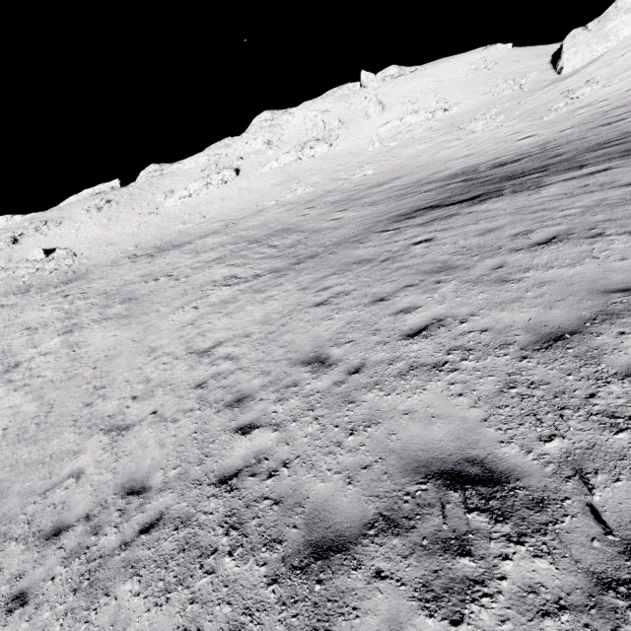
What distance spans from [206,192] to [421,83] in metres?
37.8

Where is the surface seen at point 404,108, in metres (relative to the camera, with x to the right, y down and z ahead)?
(13.10, -30.32, 46.31)

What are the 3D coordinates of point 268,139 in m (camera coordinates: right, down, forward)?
(-8.55, -32.13, 57.59)

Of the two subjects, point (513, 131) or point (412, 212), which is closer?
point (412, 212)

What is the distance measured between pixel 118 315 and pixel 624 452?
22.7 meters

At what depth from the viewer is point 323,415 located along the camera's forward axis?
5.34 metres

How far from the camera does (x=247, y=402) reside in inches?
268

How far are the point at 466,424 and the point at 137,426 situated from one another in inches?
318

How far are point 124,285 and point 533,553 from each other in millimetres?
29218

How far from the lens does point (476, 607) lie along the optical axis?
8.14 feet

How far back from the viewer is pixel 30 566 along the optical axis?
18.1 ft

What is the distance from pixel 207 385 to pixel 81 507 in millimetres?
3412

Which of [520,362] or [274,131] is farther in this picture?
[274,131]

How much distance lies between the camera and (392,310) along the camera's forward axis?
743cm

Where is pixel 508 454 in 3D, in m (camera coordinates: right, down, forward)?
(2.10, 1.51, 3.44)

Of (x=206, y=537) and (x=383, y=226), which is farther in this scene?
(x=383, y=226)

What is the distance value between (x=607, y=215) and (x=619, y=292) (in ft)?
12.9

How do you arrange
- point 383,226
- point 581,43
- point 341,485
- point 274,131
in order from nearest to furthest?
point 341,485 < point 383,226 < point 581,43 < point 274,131

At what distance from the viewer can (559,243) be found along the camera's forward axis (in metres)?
7.04

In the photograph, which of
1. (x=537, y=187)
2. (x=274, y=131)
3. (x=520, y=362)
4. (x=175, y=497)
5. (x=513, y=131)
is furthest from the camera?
(x=274, y=131)

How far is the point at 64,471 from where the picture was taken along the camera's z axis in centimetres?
813

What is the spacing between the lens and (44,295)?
31.3m

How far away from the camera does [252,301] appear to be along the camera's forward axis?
42.7ft
